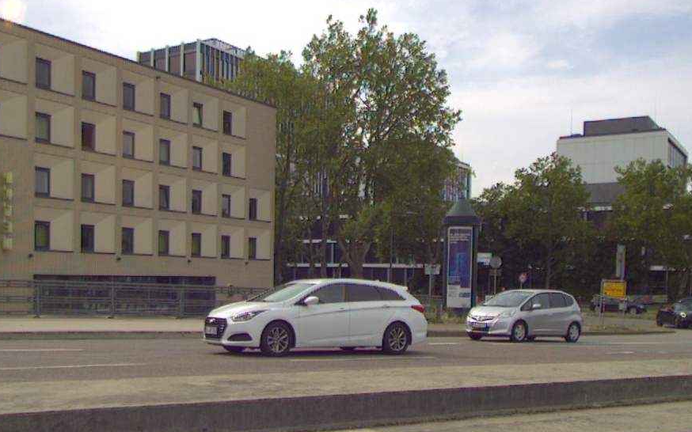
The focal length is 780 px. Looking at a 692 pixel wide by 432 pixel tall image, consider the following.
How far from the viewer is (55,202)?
41.2 m

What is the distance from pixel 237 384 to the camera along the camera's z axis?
693 cm

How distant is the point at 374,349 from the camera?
49.6 feet

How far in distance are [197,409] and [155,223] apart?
143 ft

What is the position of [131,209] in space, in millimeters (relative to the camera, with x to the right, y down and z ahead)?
(-13018, -394, 46321)

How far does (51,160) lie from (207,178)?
13113 millimetres

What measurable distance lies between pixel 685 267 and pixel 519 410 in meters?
75.7

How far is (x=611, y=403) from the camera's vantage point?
27.9 ft

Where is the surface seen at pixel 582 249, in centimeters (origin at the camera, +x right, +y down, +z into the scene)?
(2347, 340, 8080)

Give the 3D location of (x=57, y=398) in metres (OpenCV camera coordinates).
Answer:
(-2.24, 1.35, 5.77)

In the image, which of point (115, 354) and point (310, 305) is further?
point (310, 305)

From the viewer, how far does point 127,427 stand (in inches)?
226

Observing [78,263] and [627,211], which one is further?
[627,211]

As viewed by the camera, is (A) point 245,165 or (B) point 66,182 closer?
(B) point 66,182

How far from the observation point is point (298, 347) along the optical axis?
14.3 m

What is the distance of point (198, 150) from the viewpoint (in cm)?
5206

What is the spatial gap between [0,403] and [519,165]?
258ft

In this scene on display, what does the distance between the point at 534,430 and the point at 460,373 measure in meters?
1.81

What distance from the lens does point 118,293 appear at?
75.7 feet

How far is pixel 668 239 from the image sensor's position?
74323mm

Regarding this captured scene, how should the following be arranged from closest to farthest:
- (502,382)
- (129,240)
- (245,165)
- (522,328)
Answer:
(502,382), (522,328), (129,240), (245,165)

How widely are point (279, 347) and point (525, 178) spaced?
6713 centimetres

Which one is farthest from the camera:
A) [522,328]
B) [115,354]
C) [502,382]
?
[522,328]
